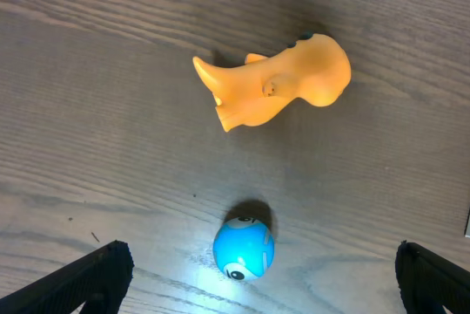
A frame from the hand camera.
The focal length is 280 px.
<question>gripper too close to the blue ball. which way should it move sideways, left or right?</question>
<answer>Right.</answer>
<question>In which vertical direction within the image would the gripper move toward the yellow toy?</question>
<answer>Up.</answer>
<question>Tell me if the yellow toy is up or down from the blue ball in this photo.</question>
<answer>Up.</answer>
